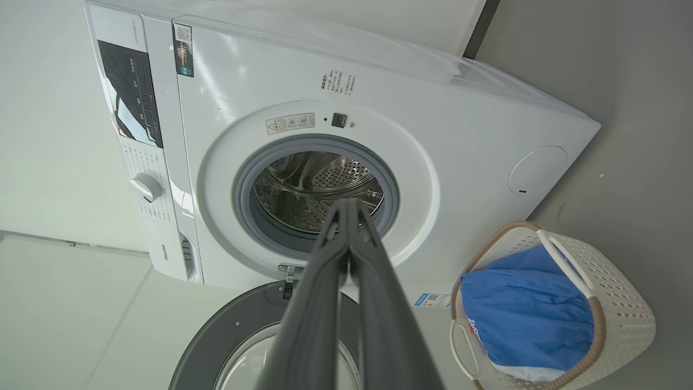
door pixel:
(x=260, y=341)
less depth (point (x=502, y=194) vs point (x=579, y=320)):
point (x=579, y=320)
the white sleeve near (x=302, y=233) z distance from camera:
not found
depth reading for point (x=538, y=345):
43.0 centimeters
